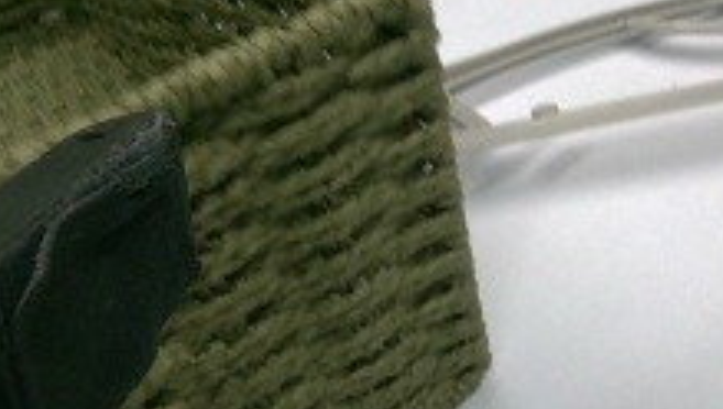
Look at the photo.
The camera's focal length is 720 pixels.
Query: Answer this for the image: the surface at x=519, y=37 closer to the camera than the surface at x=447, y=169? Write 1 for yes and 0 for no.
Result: 0
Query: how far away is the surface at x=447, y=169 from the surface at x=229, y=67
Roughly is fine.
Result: ~2 inches
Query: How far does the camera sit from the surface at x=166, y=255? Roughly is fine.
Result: ~3 inches
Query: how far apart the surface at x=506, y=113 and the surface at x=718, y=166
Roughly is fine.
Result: ~3 inches
